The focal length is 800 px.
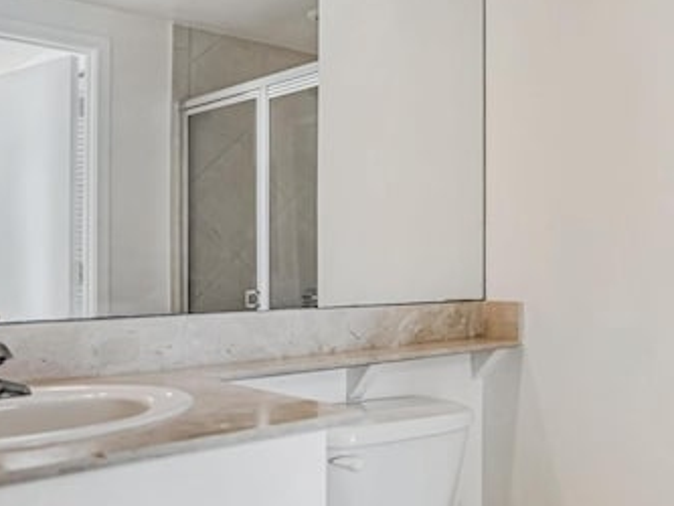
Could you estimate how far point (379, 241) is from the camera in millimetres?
2109

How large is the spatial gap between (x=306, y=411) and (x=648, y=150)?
112 centimetres

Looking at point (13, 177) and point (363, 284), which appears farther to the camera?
point (363, 284)

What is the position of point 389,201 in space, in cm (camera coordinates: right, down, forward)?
(14, -14, 214)

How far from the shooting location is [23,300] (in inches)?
59.7

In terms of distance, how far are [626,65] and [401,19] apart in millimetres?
611

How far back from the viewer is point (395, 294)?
6.94 feet

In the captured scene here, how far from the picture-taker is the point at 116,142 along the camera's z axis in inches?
66.5

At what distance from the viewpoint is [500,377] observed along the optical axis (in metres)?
2.17

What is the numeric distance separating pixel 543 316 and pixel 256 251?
78cm

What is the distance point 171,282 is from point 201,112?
0.39 meters

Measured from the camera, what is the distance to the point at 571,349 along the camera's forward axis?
201cm

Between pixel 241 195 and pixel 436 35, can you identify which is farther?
pixel 436 35

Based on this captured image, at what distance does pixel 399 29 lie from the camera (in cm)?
217

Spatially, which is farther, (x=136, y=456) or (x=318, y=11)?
(x=318, y=11)

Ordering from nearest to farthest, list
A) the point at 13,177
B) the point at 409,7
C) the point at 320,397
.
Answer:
the point at 13,177 → the point at 320,397 → the point at 409,7

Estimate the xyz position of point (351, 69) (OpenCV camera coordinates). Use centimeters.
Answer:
(4, -47, 207)

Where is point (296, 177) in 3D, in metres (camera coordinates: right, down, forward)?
(-0.10, -0.19, 1.98)

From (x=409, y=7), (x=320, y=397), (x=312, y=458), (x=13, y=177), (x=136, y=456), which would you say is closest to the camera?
(x=136, y=456)

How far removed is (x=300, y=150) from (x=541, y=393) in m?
0.88

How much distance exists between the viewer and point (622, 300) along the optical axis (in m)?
1.91

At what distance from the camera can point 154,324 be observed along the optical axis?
165 cm

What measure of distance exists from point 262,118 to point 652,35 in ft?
3.05
